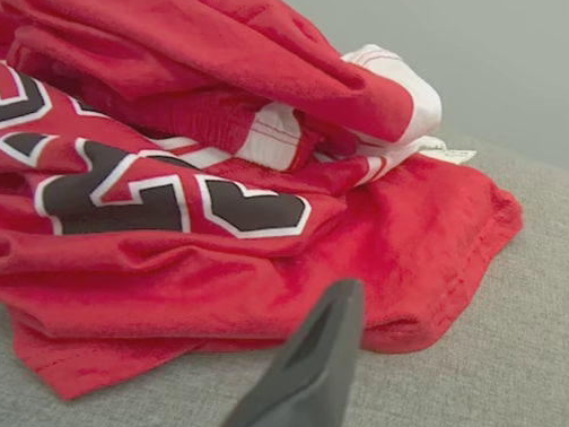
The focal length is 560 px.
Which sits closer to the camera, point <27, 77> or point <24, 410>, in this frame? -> point <24, 410>
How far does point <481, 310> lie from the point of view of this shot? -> 23.5 cm
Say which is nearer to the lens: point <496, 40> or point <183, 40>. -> point <183, 40>
